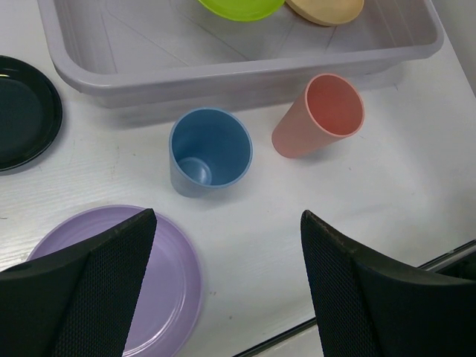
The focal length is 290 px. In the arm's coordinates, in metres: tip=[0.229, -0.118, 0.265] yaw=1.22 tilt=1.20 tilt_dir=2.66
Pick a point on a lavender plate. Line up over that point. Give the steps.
Lavender plate: at (160, 275)
Spot straight below the gripper: (172, 246)
Error right in the picture ≈ -0.011 m
Error up in the picture ≈ -0.036 m
Picture right, in the arm's axes = (cos(yaw), sin(yaw)) = (cos(1.22), sin(1.22)) = (0.344, 0.939)
Picture up, in the arm's axes = (-sin(yaw), cos(yaw)) = (-0.939, 0.344)
Move = error right · picture right + error up · picture up = -0.011 · (0.344, 0.939) + (-0.036) · (-0.939, 0.344) = (0.030, -0.023) m
New position = tip + move = (0.229, -0.118) + (0.030, -0.023) = (0.259, -0.141) m
Length of the move = √(0.030² + (-0.023)²) = 0.038 m
Already lined up (within 0.02 m)? 0.038 ≥ 0.02, so no
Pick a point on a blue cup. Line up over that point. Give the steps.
Blue cup: at (210, 152)
Spot straight below the gripper: (172, 246)
Error right in the picture ≈ 0.040 m
Error up in the picture ≈ 0.124 m
Picture right, in the arm's axes = (cos(yaw), sin(yaw)) = (cos(1.22), sin(1.22)) = (0.344, 0.939)
Picture up, in the arm's axes = (-sin(yaw), cos(yaw)) = (-0.939, 0.344)
Move = error right · picture right + error up · picture up = 0.040 · (0.344, 0.939) + 0.124 · (-0.939, 0.344) = (-0.103, 0.080) m
New position = tip + move = (0.229, -0.118) + (-0.103, 0.080) = (0.126, -0.038) m
Length of the move = √((-0.103)² + 0.080²) = 0.130 m
Already lined up (within 0.02 m)? 0.130 ≥ 0.02, so no
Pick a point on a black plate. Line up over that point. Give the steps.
Black plate: at (22, 111)
Spot straight below the gripper: (172, 246)
Error right in the picture ≈ -0.195 m
Error up in the picture ≈ 0.155 m
Picture right, in the arm's axes = (cos(yaw), sin(yaw)) = (cos(1.22), sin(1.22)) = (0.344, 0.939)
Picture up, in the arm's axes = (-sin(yaw), cos(yaw)) = (-0.939, 0.344)
Move = error right · picture right + error up · picture up = -0.195 · (0.344, 0.939) + 0.155 · (-0.939, 0.344) = (-0.213, -0.130) m
New position = tip + move = (0.229, -0.118) + (-0.213, -0.130) = (0.016, -0.248) m
Length of the move = √((-0.213)² + (-0.130)²) = 0.250 m
Already lined up (within 0.02 m)? 0.250 ≥ 0.02, so no
